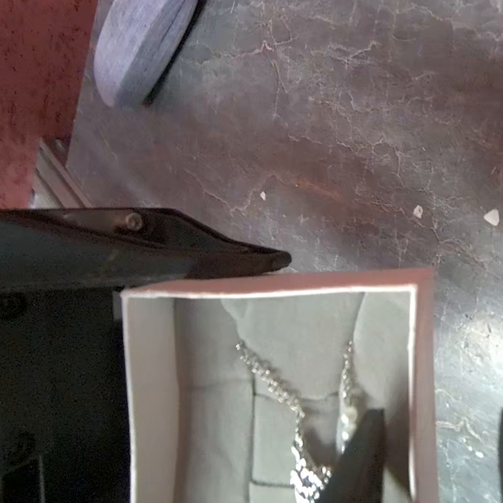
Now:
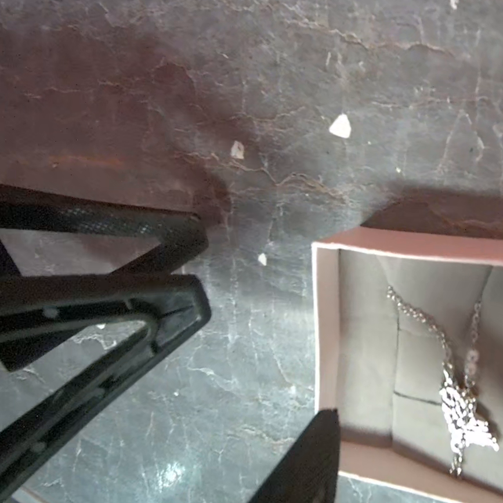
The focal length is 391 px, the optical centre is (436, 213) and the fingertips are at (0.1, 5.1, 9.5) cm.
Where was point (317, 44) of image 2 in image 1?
[487, 159]
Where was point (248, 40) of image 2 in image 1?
[441, 143]
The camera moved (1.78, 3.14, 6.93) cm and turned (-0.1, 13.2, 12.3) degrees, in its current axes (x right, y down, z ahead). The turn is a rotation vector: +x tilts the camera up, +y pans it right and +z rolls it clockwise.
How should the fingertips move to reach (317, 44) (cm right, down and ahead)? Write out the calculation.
Same point in image 1: (487, 159)
Lens distortion: small
Corrected for the turn = (487, 159) rotated by (0.1, -13.2, -12.3) degrees = (384, 158)
Disparity in y = 158 − 44 = 114 px
Pixels from centre = 158 − 213 = -55 px
Depth = (focal length × move down − pixels from centre × move ahead) ÷ disparity = (391 × 3.14 − (-55) × 6.93) ÷ 114 = (1227.74 − (-381.15)) ÷ 114 = 1608.89 ÷ 114 = 14.1 cm
Right of the camera ≈ -4.3 cm
Down from the camera ≈ -5.6 cm
Offset = (right, down, depth) − fingertips = (-4.3, -5.6, 14.1) − (0.1, 5.1, 9.5) = (-4.4, -10.7, 4.6) cm
Is that point where the fingertips would close? no
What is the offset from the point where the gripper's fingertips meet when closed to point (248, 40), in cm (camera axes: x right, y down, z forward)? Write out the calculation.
Same point in image 1: (441, 143)
Lens distortion: small
Corrected for the turn = (441, 143) rotated by (0.1, -13.2, -12.3) degrees = (334, 151)
Disparity in y = 151 − 40 = 111 px
Pixels from centre = 151 − 213 = -62 px
Depth = (focal length × move down − pixels from centre × move ahead) ÷ disparity = (391 × 3.14 − (-62) × 6.93) ÷ 111 = (1227.74 − (-429.66)) ÷ 111 = 1657.4 ÷ 111 = 14.9 cm
Right of the camera ≈ -7.2 cm
Down from the camera ≈ -6.2 cm
Offset = (right, down, depth) − fingertips = (-7.2, -6.2, 14.9) − (0.1, 5.1, 9.5) = (-7.3, -11.3, 5.4) cm
Is that point where the fingertips would close? no
